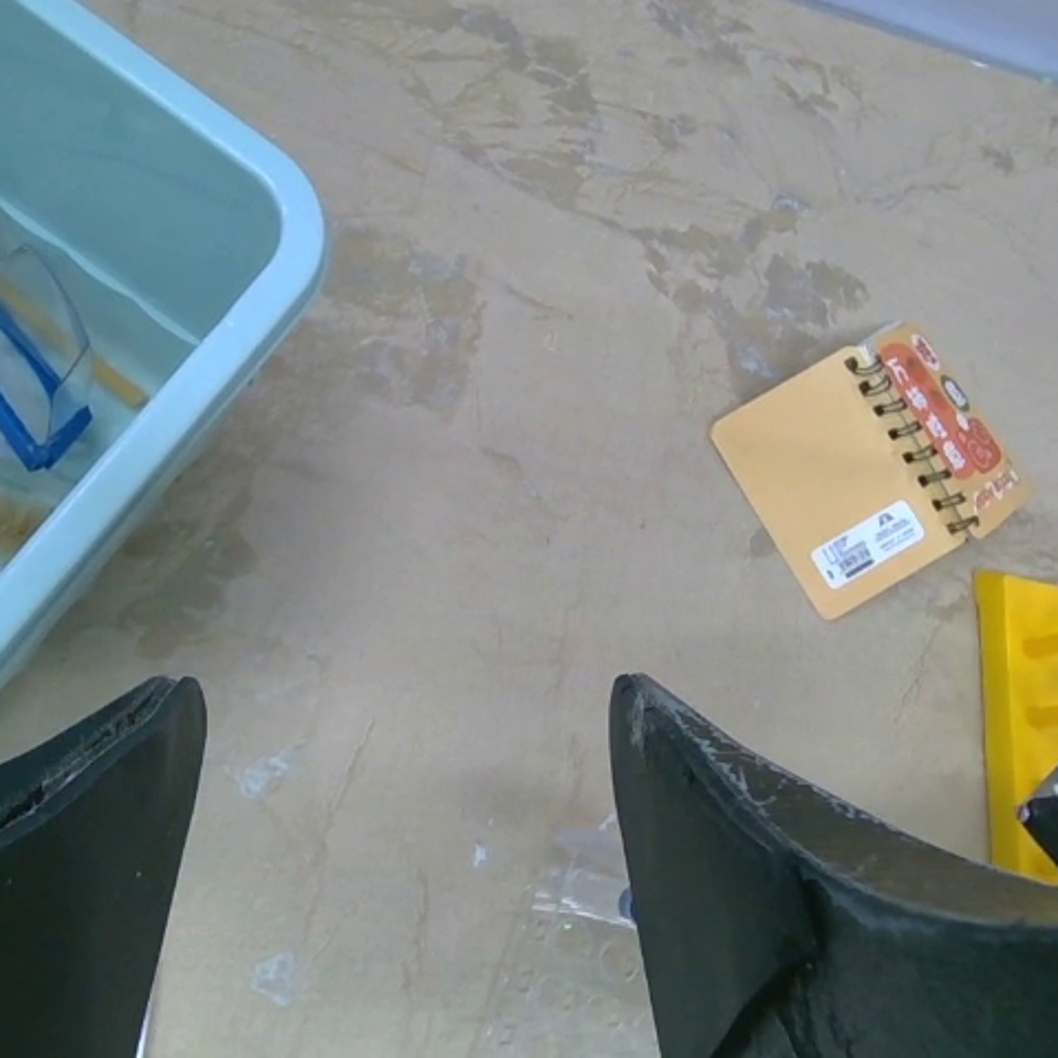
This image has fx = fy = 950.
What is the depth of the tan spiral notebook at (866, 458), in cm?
43.1
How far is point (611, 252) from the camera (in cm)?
45.4
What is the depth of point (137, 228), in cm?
30.4
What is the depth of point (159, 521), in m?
0.362
